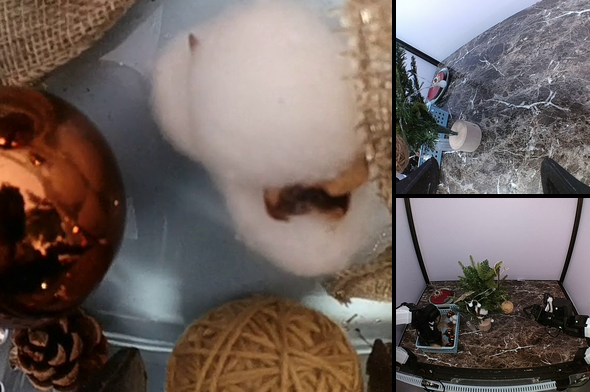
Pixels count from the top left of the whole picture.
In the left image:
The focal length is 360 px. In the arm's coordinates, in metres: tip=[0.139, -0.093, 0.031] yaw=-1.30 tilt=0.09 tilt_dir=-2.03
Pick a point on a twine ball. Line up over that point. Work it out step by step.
Twine ball: pixel (263, 357)
Going straight down, the gripper lands at: (252, 311)
Error right in the picture: about 0.001 m
Error up in the picture: about 0.017 m (measured in the arm's xy plane; from this camera angle, the point appears below the landing spot)
Picture right, in the arm's axes = (cos(yaw), sin(yaw)) = (cos(-1.30), sin(-1.30)) = (0.267, -0.964)
Picture up, in the arm's axes = (-sin(yaw), cos(yaw)) = (0.964, 0.267)
Move = error right * picture right + error up * picture up = 0.001 * (0.267, -0.964) + 0.017 * (0.964, 0.267) = (0.017, 0.004) m
Target = tip + move = (0.139, -0.093) + (0.017, 0.004) = (0.156, -0.089) m
Length of the move = sqrt(0.017^2 + 0.004^2) = 0.017 m
Already lined up (within 0.02 m)? 0.017 < 0.02, so yes
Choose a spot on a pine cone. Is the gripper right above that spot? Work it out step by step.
Pine cone: pixel (53, 348)
Going straight down, the gripper lands at: (252, 311)
Error right in the picture: about -0.059 m
Error up in the picture: about 0.007 m (measured in the arm's xy plane; from this camera angle, the point appears below the landing spot)
Picture right, in the arm's axes = (cos(yaw), sin(yaw)) = (cos(-1.30), sin(-1.30)) = (0.267, -0.964)
Picture up, in the arm's axes = (-sin(yaw), cos(yaw)) = (0.964, 0.267)
Move = error right * picture right + error up * picture up = -0.059 * (0.267, -0.964) + 0.007 * (0.964, 0.267) = (-0.009, 0.059) m
Target = tip + move = (0.139, -0.093) + (-0.009, 0.059) = (0.130, -0.034) m
Length of the move = sqrt((-0.009)^2 + 0.059^2) = 0.060 m
Lined up (within 0.02 m)? 0.060 >= 0.02, so no
